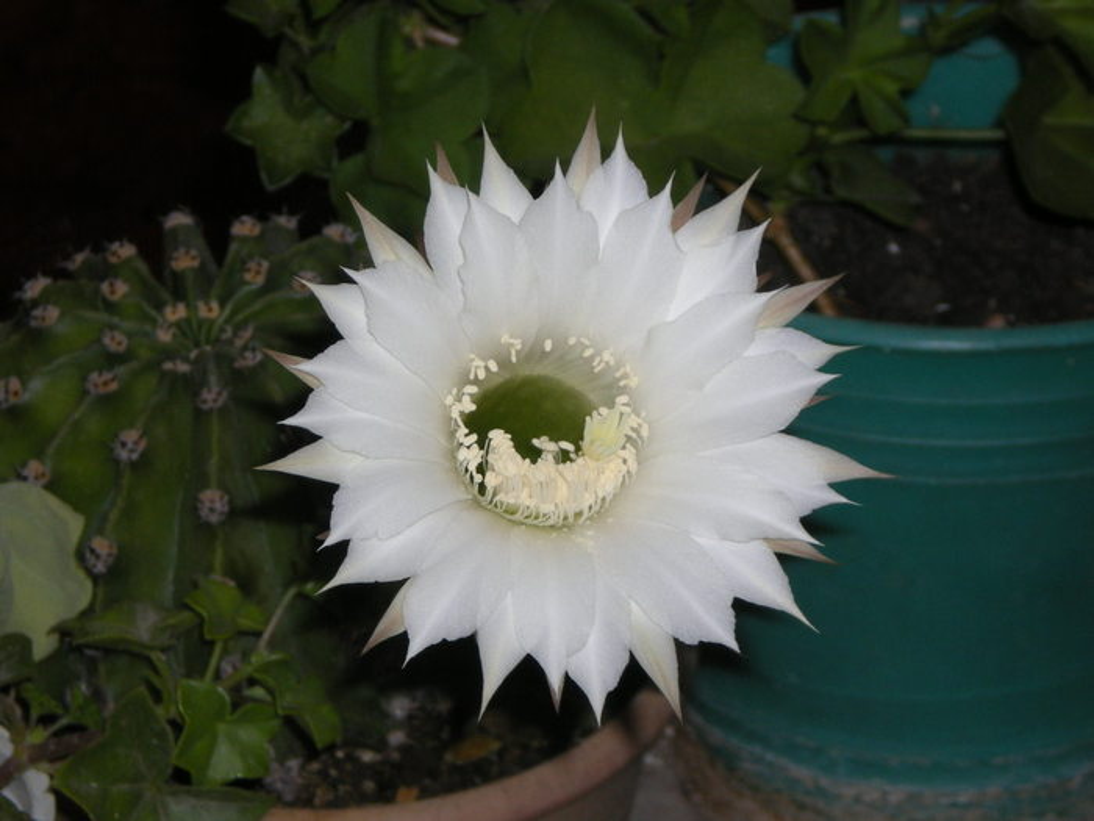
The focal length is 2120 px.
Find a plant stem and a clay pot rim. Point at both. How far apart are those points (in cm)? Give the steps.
Plant stem: pixel (922, 135), depth ≈ 52.0 cm
Clay pot rim: pixel (522, 785), depth ≈ 47.2 cm
Gap across the image ≈ 18.0 cm
Depth gap = 52.0 - 47.2 = 4.8 cm
Total distance = sqrt(gap across the image^2 + depth gap^2) = sqrt(18.0^2 + 4.8^2) = 18.6 cm
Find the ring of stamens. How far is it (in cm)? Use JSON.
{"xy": [555, 462], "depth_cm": 39.9}
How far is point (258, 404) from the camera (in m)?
0.456
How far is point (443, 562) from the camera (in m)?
0.365
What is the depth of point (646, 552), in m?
0.375
